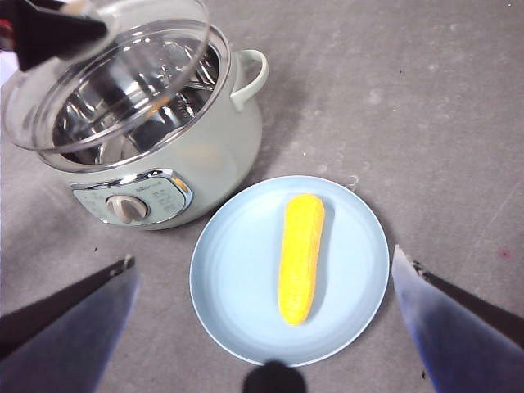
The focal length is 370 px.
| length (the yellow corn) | 0.132m. |
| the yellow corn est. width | 0.035m. |
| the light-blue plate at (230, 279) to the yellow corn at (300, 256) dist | 0.085m. |
